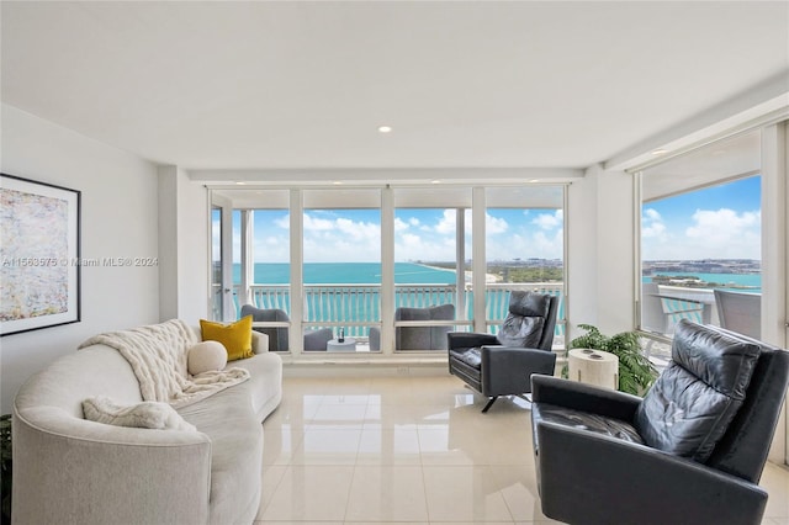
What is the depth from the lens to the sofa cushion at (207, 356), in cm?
296.3
